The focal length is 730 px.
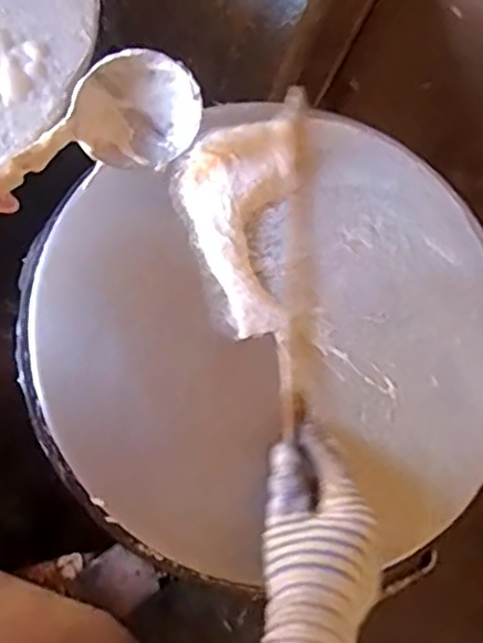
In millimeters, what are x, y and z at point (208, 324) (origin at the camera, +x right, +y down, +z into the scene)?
(-28, 1, 569)

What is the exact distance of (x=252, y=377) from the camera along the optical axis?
0.555 m

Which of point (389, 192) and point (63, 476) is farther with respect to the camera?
point (389, 192)

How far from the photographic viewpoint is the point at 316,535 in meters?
0.482

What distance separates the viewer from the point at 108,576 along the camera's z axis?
2.364 ft

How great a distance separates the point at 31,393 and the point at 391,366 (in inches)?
10.95

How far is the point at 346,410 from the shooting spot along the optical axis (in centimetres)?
56.8

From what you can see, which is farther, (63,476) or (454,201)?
(454,201)

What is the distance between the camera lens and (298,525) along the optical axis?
48.7 cm

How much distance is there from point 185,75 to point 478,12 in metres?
1.432

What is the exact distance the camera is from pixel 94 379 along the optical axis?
0.656 m

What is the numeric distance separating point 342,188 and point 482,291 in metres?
0.136

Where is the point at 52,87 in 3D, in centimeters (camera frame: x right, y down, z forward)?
(-16.0, -19.8, 58.7)

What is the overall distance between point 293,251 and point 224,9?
0.402m

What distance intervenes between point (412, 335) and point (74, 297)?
0.959 ft

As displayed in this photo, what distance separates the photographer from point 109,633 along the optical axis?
707 mm

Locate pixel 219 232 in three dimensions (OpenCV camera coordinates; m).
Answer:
(-0.019, -0.070, 0.569)

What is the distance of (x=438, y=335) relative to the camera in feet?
1.957

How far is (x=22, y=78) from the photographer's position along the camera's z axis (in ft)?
1.916

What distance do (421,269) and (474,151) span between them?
1116 mm
